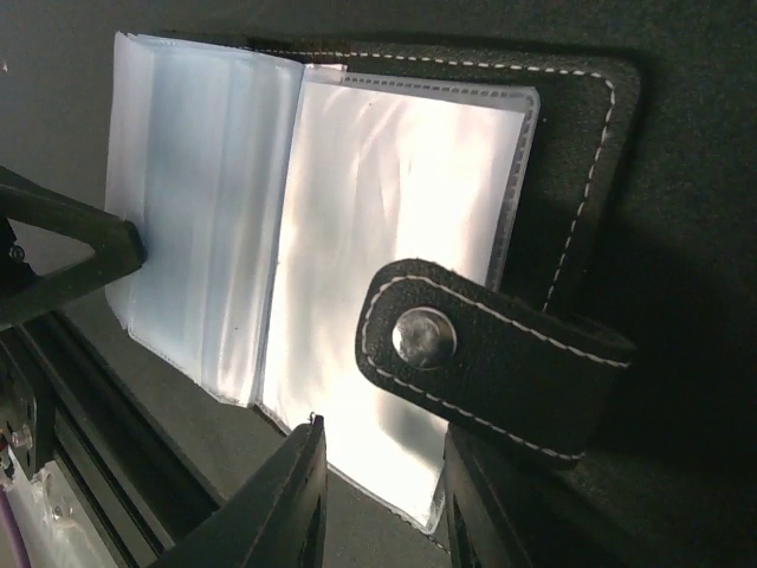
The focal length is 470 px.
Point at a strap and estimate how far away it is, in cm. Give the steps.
Pixel: (526, 379)
Opposite edges: (361, 317), (602, 405)
Size in pixels = √((602 − 361)² + (405 − 317)²) = 257 px
Actual size ≈ 3.6 cm
Distance = focal length × actual size / size in pixels = 470 × 3.6 / 257 = 6.6 cm
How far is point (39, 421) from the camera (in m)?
0.265
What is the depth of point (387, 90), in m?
0.097
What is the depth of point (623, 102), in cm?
7.5
